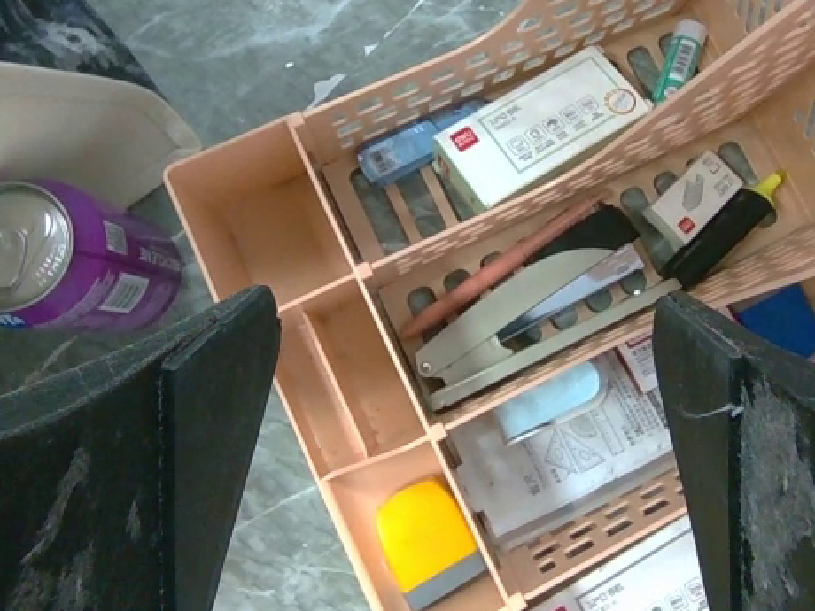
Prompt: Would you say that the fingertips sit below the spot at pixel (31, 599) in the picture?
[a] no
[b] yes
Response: [a] no

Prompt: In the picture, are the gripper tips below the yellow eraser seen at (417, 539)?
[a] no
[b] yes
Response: [a] no

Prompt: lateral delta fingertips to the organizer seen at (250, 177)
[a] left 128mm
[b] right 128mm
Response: [a] left 128mm

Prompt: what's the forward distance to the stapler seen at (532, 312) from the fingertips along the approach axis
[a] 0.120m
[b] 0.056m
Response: [a] 0.120m

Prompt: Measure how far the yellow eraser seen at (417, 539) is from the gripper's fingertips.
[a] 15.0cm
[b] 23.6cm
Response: [b] 23.6cm

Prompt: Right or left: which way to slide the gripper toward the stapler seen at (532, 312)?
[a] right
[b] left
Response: [a] right

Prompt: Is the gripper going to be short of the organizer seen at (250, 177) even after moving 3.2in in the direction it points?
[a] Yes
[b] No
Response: [a] Yes

